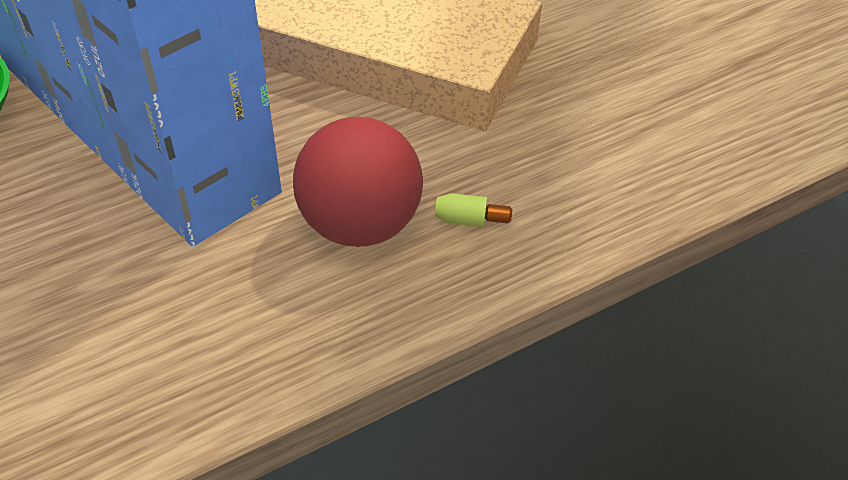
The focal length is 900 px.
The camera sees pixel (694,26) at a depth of 60.0 centimetres.
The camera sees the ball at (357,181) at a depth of 42.0 centimetres.
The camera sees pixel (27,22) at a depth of 47.0 centimetres.
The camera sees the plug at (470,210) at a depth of 46.7 centimetres.
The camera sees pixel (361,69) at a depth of 53.1 centimetres.
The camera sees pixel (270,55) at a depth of 55.3 centimetres.
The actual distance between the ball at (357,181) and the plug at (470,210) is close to 7.4 centimetres.
